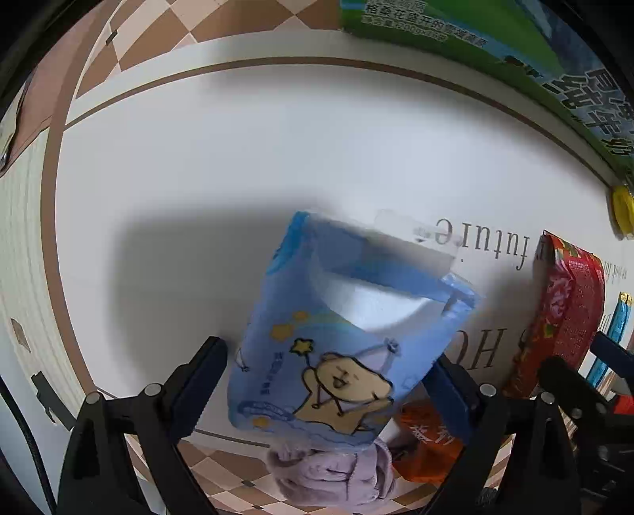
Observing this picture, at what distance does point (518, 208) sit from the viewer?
9.0 centimetres

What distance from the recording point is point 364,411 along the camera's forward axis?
8.4 cm

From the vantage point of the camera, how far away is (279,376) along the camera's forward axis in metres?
0.080

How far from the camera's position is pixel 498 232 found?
0.094m

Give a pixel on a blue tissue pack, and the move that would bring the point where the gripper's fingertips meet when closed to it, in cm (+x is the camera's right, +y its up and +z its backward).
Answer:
(340, 340), offset (0.7, 1.2, 5.5)

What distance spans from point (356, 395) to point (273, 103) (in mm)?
119

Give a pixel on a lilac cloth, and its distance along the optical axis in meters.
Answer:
[333,475], 0.093 meters

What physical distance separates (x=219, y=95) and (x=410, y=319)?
116 mm

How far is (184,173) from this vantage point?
89mm

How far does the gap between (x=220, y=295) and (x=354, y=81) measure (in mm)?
110

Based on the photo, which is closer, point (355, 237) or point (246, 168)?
point (355, 237)

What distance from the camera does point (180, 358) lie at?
113mm

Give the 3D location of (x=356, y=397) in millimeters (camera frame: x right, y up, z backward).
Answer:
(14, -49, -82)

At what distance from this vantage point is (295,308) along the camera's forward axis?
7.3cm

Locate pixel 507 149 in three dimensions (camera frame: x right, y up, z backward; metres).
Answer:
(0.093, 0.058, -0.083)

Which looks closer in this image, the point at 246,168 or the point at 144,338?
the point at 246,168

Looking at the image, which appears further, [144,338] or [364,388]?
[144,338]

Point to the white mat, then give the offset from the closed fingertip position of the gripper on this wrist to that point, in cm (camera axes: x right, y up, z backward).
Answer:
(237, 158), offset (-3.3, 7.9, 4.3)

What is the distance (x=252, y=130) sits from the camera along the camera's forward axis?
0.085m

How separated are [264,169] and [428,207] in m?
0.068
